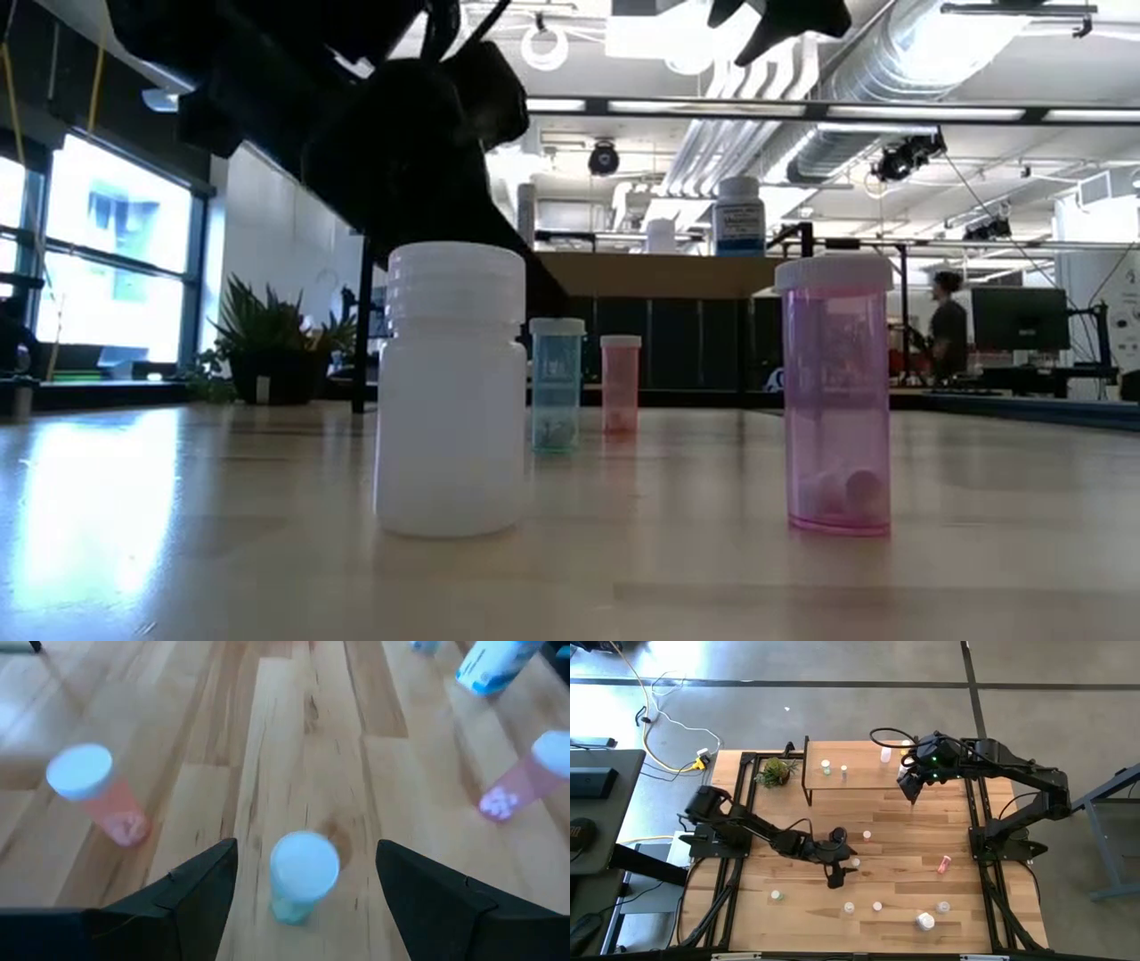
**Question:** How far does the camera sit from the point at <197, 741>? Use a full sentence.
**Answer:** The point at <197, 741> is at a depth of 21.8cm.

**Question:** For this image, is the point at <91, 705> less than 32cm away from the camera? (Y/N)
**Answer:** Y

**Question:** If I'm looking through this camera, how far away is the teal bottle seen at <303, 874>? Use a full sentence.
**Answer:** Relative to the camera, the teal bottle seen at <303, 874> sits at a depth of 10.5cm.

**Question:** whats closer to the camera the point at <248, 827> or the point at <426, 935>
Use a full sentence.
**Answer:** Of the point at <426, 935> and the point at <248, 827>, the one nearer the lens is the point at <426, 935>.

